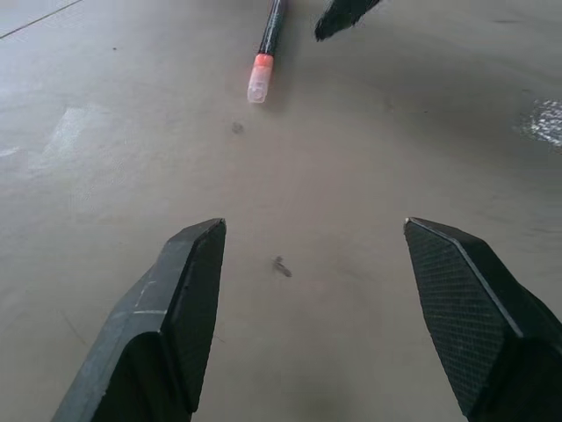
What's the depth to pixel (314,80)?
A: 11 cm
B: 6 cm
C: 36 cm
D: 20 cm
D: 20 cm
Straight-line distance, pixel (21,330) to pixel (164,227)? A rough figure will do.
5 cm
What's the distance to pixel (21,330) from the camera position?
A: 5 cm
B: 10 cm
B: 10 cm
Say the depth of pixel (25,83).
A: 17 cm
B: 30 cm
A: 17 cm
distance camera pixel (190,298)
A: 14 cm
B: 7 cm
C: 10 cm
B: 7 cm
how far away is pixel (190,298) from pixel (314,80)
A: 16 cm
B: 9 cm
A: 16 cm
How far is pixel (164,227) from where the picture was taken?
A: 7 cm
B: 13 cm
B: 13 cm
